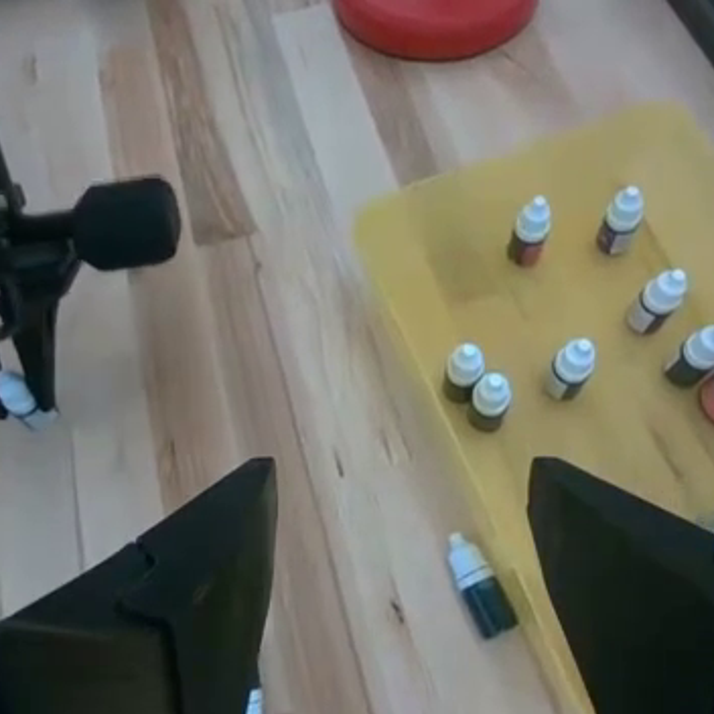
When laying out callouts, which side of the small dark bottle at pixel [489, 607], left or right, is farther from the gripper?
Answer: right
From the camera's perspective, should a hand pushing the small dark bottle at pixel [489, 607] sideways toward the gripper start on its right or left side?
Answer: right
